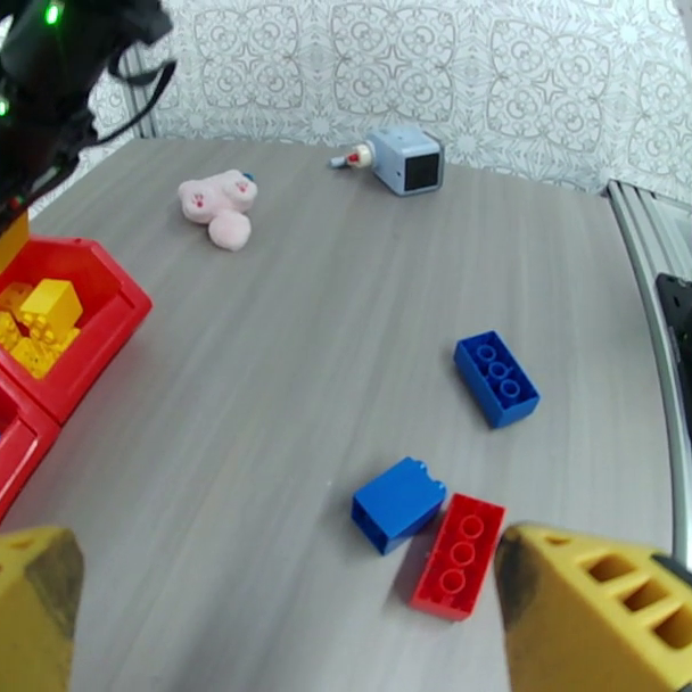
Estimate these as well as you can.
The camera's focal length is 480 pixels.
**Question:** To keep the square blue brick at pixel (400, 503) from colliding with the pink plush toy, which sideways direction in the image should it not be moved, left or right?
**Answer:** left

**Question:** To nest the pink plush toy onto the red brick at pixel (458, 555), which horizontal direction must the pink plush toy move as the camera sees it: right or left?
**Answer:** right

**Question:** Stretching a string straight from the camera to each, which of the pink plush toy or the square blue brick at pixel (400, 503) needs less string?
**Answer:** the square blue brick

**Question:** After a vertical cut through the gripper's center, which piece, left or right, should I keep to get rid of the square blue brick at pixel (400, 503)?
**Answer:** left

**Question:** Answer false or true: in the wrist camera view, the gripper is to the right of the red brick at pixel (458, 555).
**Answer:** false

